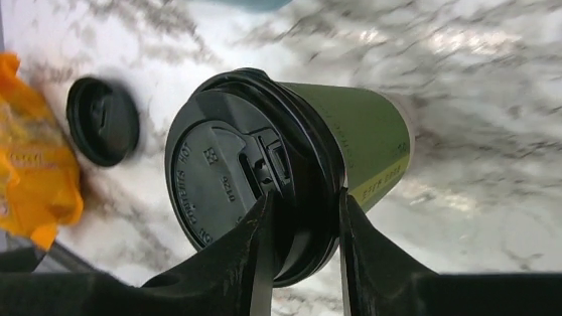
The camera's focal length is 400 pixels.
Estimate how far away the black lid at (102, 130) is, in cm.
40.5
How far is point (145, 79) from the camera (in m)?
0.370
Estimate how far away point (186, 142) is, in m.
0.161
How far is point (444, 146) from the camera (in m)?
0.235
